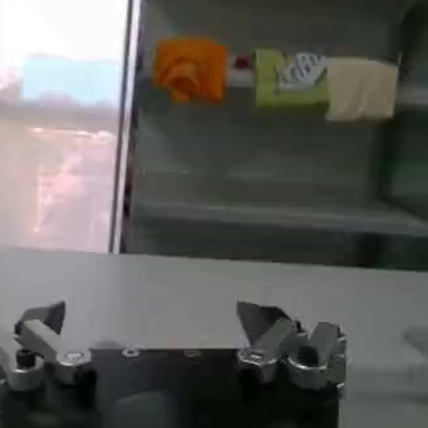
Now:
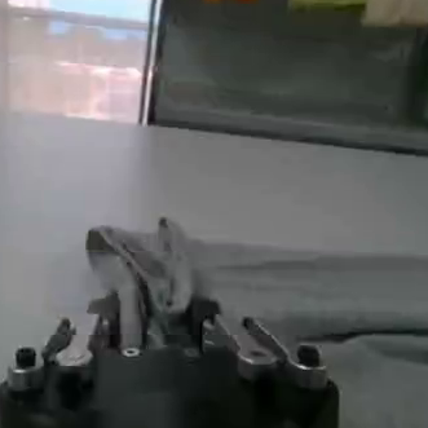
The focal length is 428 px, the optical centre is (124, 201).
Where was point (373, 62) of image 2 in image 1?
[338, 145]
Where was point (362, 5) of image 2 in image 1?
[325, 103]
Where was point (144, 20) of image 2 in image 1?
[115, 108]
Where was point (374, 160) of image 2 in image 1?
[360, 286]
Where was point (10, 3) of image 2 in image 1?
out of view
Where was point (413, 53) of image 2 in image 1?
[374, 136]
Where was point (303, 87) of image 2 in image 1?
[274, 170]
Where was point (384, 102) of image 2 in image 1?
[353, 182]
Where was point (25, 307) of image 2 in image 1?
out of view
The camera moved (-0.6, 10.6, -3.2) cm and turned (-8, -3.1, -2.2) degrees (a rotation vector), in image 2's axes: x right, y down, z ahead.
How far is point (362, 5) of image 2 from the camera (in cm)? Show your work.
Match in image 1: (325, 103)
Lens distortion: small
Without the rotation = (325, 103) rotated by (8, 3.1, 2.2) degrees = (369, 43)
Disparity in y = 43 - 5 = 38 px
Pixels from centre = 43 - 201 = -158 px
Depth = (focal length · move down - pixels from centre · move ahead) / disparity = (428 · 10.6 - (-158) · (-3.2)) / 38 = (4536.8 - 505.6) / 38 = 4031.2 / 38 = 106.1 cm
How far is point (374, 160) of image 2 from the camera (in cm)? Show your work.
Match in image 1: (360, 286)
Lens distortion: small
Without the rotation = (360, 286) rotated by (8, 3.1, 2.2) degrees = (384, 236)
Disparity in y = 236 - 160 = 76 px
Pixels from centre = 236 - 201 = 35 px
Depth = (focal length · move down - pixels from centre · move ahead) / disparity = (428 · 10.6 - 35 · (-3.2)) / 76 = (4536.8 - (-112)) / 76 = 4648.8 / 76 = 61.2 cm
